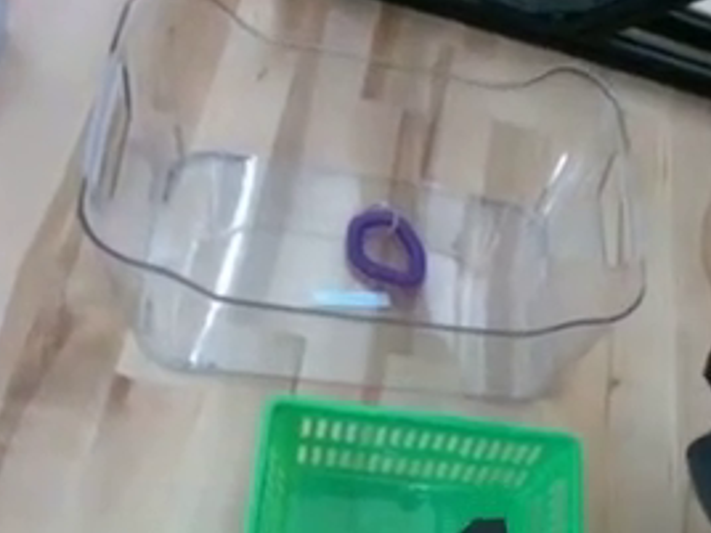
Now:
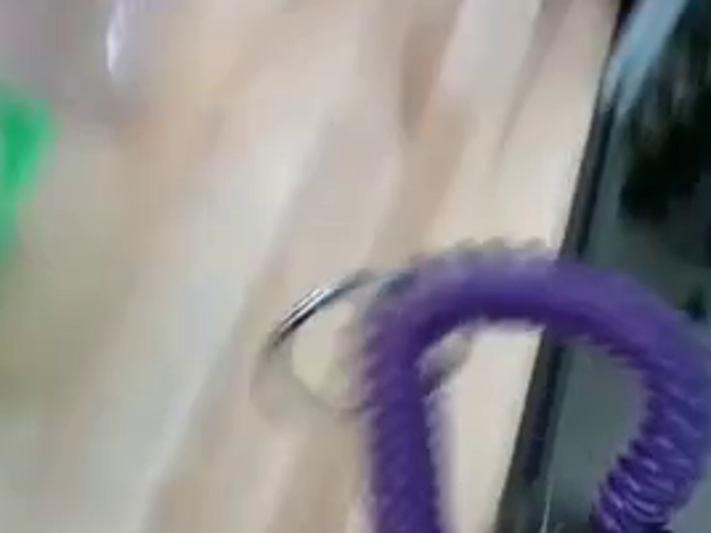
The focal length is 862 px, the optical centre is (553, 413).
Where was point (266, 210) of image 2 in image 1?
[667, 430]
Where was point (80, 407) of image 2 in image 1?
out of view
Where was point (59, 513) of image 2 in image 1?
out of view
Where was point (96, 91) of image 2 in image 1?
[532, 374]
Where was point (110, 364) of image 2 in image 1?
out of view
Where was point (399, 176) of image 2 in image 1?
out of view
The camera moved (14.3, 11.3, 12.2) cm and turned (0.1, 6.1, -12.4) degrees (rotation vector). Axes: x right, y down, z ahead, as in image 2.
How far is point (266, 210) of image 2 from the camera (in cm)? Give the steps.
Same point in image 1: (667, 430)
Lens distortion: small
With the camera's turn undone = (667, 430) rotated by (-0.1, -6.1, 12.4) degrees = (569, 445)
Disparity in x = 569 - 266 = 303 px
Pixels from centre = 569 - 553 = 16 px
Depth = (focal length * move right - pixels from centre * move ahead) / disparity = (862 * 14.3 - 16 * 12.2) / 303 = (12326.6 - 195.2) / 303 = 12131.4 / 303 = 40.0 cm
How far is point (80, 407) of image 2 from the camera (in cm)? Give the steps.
Same point in image 1: out of view, so can't triangulate
Depth: about 33.1 cm
